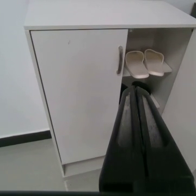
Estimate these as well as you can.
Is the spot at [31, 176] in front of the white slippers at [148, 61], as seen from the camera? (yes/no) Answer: No
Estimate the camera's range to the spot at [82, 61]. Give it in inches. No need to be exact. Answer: 20 inches
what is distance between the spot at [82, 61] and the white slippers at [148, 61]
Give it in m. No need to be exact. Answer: 0.32 meters
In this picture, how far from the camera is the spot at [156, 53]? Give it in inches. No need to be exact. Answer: 29 inches
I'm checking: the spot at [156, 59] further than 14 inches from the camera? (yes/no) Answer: Yes
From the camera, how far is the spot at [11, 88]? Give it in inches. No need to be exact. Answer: 34 inches
